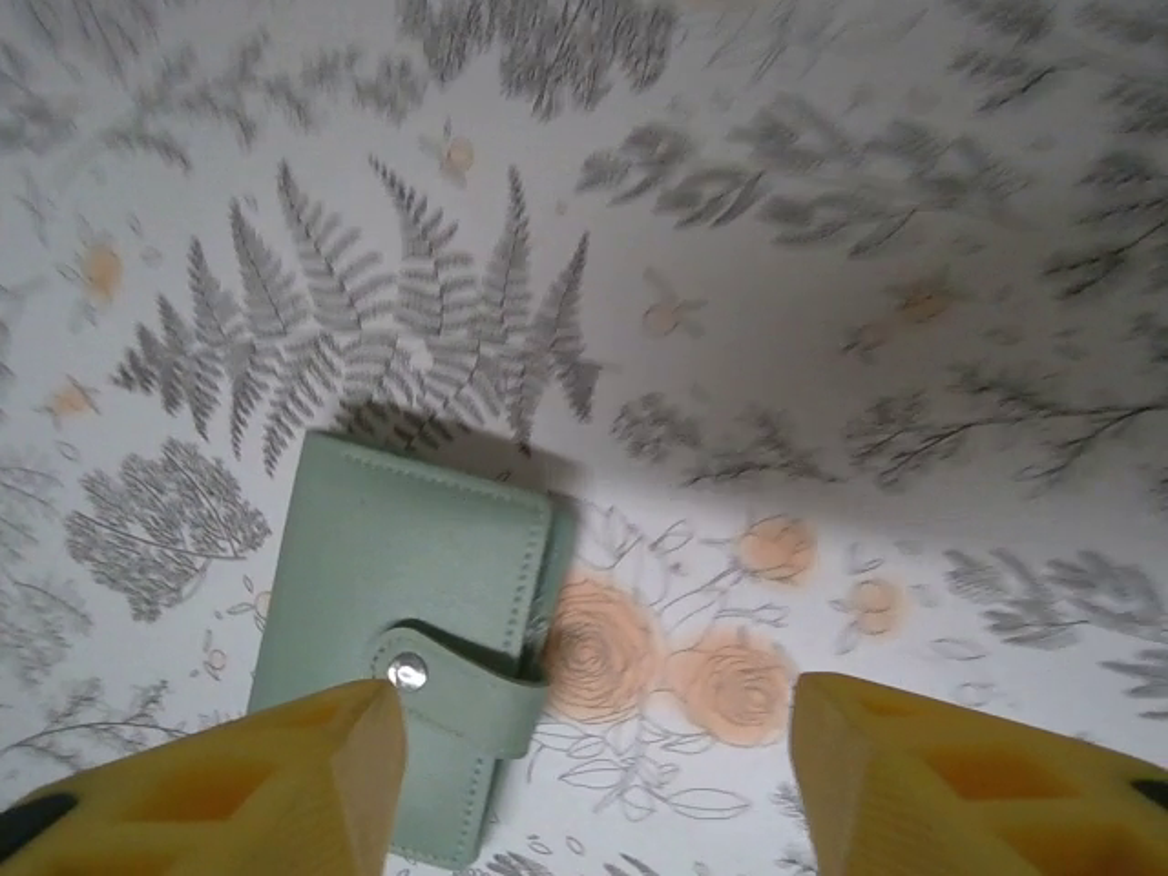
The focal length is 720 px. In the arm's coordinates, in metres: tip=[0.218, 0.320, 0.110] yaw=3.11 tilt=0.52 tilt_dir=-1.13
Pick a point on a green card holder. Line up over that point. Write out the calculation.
Green card holder: at (406, 588)
Spot straight below the gripper: (686, 580)
Gap right in the image ≈ -0.070 m
Gap up in the image ≈ 0.000 m
Image right, in the arm's axes = (cos(yaw), sin(yaw)) = (cos(3.11), sin(3.11)) = (-1.000, 0.032)
Image up, in the arm's axes = (-sin(yaw), cos(yaw)) = (-0.032, -1.000)
Move = gap right × image right + gap up × image up = -0.070 × (-1.000, 0.032) + 0.000 × (-0.032, -1.000) = (0.070, -0.002) m
New position = tip + move = (0.218, 0.320) + (0.070, -0.002) = (0.288, 0.318) m
Length of the move = √(0.070² + (-0.002)²) = 0.070 m
Lined up before the move (within 0.02 m)? 0.070 ≥ 0.02, so no
